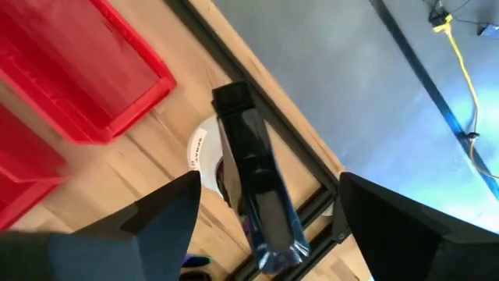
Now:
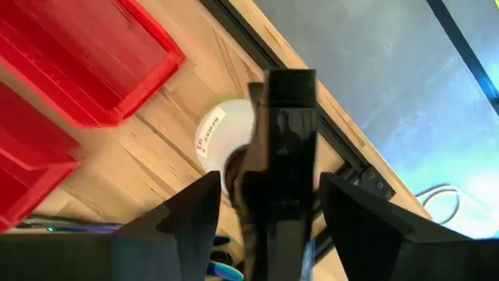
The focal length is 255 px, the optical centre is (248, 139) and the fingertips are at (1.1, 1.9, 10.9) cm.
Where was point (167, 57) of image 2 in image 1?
[159, 82]
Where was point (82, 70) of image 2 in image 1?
[79, 91]
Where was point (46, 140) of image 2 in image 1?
[34, 156]
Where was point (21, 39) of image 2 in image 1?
[21, 57]
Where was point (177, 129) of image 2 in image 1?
[164, 150]
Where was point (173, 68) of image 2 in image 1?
[164, 92]
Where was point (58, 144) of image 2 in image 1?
[45, 160]
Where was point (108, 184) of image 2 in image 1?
[91, 202]
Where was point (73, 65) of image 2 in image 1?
[69, 86]
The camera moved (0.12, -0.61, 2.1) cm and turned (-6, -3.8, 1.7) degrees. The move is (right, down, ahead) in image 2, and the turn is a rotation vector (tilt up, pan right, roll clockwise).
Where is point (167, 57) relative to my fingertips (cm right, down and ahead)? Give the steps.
Same point in image 1: (159, 82)
Lens distortion: small
Without the rotation = (159, 82) rotated by (6, 3.8, -1.7) degrees = (173, 57)
Shift in x = 173 - 167 = 6 px, too small to triangulate
Depth by eye ~ 23.9 cm
Right of the camera = (x - centre x) * depth / focal length = (167 - 248) * 23.9 / 255 = -7.6 cm
Down from the camera = (y - centre y) * depth / focal length = (57 - 139) * 23.9 / 255 = -7.7 cm
From the fingertips = (right, down, depth) - fingertips = (-7.6, -7.7, 23.9) - (1.1, 1.9, 10.9) = (-8.7, -9.6, 13.0) cm
Between the fingers? no
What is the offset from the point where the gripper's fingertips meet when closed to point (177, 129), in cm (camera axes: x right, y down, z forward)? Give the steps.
Same point in image 1: (164, 150)
Lens distortion: small
Without the rotation = (164, 150) rotated by (6, 3.8, -1.7) degrees = (182, 126)
Shift in x = 182 - 177 = 5 px, too small to triangulate
Depth by eye ~ 30.5 cm
Right of the camera = (x - centre x) * depth / focal length = (177 - 248) * 30.5 / 255 = -8.5 cm
Down from the camera = (y - centre y) * depth / focal length = (129 - 139) * 30.5 / 255 = -1.2 cm
From the fingertips = (right, down, depth) - fingertips = (-8.5, -1.2, 30.5) - (1.1, 1.9, 10.9) = (-9.6, -3.1, 19.6) cm
Between the fingers? no
